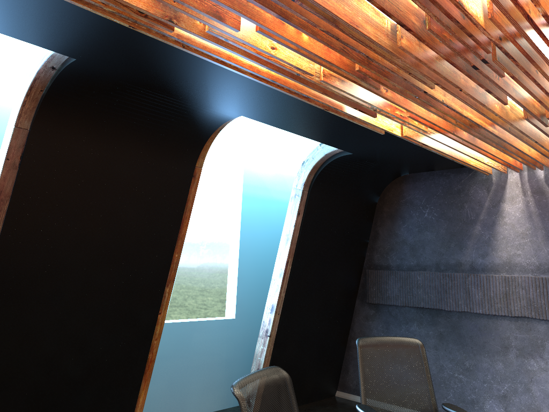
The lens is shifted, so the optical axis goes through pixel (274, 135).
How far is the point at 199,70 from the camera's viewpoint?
331 centimetres

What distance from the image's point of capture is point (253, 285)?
651 cm

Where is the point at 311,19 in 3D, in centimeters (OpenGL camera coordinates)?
(19, 59, -238)

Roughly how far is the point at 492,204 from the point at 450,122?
251 cm

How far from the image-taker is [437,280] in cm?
601

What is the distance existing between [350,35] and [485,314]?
14.9ft

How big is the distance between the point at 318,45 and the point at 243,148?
416 cm

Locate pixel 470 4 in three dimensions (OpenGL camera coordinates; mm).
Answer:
(947, 633, -2267)

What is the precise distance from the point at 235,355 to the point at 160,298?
216 cm

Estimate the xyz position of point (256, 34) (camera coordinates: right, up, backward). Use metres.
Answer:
(-0.10, 0.57, -2.68)

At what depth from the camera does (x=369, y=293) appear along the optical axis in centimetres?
662

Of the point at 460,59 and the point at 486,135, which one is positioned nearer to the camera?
the point at 460,59

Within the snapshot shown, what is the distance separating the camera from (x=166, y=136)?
428 cm

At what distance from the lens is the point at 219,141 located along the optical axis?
647cm

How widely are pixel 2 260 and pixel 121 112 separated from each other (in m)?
1.41

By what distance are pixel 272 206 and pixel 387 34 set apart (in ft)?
15.5

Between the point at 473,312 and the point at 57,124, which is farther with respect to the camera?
the point at 473,312

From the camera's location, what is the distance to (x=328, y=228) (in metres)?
6.15

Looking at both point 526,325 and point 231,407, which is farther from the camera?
point 231,407

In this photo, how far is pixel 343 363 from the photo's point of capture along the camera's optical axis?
669cm

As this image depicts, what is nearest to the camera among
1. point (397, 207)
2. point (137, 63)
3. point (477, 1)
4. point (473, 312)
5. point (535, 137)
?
point (477, 1)

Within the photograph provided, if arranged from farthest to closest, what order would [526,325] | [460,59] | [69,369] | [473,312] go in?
1. [473,312]
2. [526,325]
3. [69,369]
4. [460,59]

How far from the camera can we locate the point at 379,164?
605 cm
